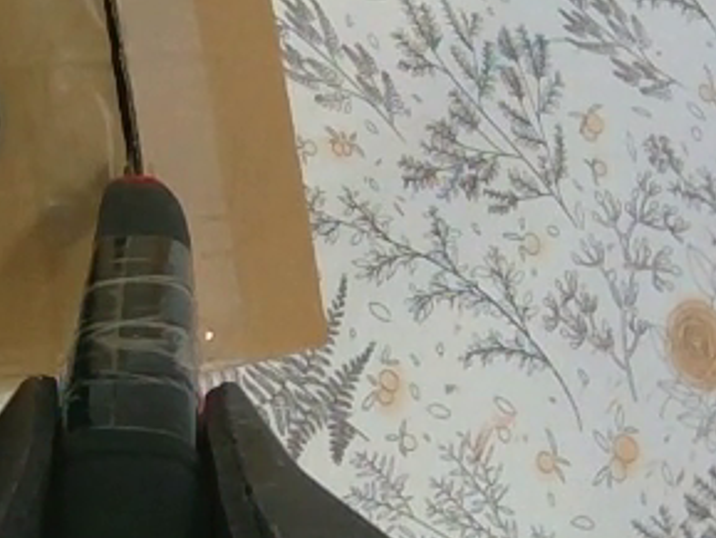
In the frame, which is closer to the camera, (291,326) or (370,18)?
(291,326)

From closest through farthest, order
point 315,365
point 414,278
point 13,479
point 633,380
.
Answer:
1. point 13,479
2. point 315,365
3. point 414,278
4. point 633,380

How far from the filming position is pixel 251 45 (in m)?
0.273

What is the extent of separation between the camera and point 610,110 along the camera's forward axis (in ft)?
1.674

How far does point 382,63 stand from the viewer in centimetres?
44.9

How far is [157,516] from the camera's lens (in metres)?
0.092

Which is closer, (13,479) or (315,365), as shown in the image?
(13,479)

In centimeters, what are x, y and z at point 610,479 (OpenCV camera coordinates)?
(10.1, 8.7, 47.1)

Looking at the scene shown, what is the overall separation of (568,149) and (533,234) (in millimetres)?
45

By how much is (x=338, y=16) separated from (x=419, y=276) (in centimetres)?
11.0

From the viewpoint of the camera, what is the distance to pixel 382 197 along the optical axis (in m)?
0.437

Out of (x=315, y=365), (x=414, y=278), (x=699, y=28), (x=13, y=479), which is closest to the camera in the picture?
(x=13, y=479)

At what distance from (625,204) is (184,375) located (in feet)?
1.306

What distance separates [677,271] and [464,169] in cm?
11.7

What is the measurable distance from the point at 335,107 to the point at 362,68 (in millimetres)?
23

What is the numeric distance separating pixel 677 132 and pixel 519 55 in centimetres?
9.1

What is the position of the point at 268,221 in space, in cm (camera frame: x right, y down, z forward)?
(-2.3, -1.2, 26.7)

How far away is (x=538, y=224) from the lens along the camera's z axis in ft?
1.562

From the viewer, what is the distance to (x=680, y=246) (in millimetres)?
518

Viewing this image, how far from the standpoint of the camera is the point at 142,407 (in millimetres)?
122

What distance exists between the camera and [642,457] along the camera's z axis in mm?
483

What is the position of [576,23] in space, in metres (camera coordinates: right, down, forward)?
(0.094, -0.110, 0.509)

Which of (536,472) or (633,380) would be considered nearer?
(536,472)
